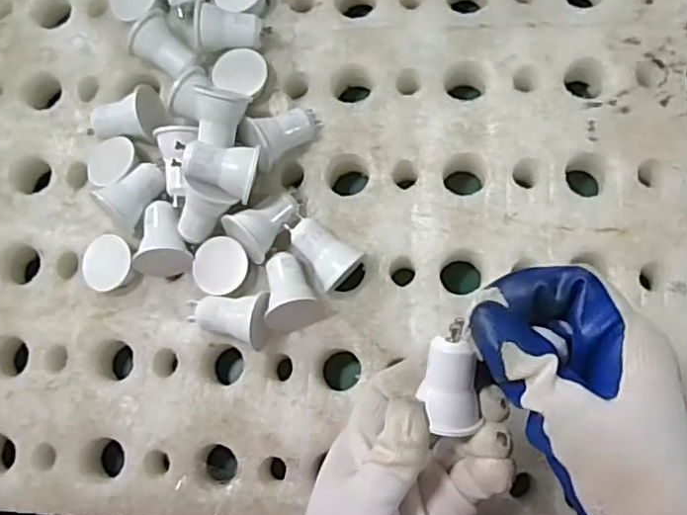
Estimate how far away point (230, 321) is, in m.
0.35
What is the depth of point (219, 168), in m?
0.34
